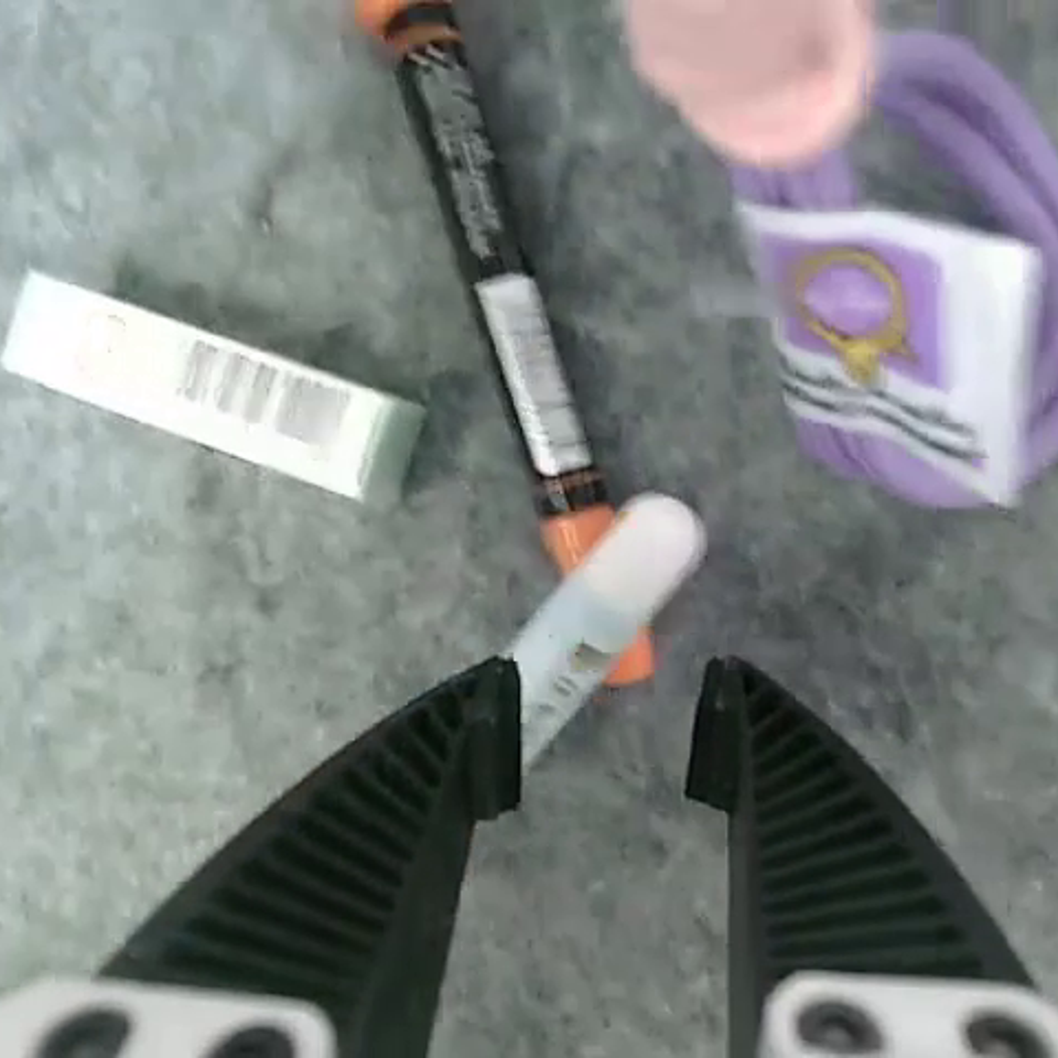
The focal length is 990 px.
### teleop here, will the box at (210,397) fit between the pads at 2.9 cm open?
yes

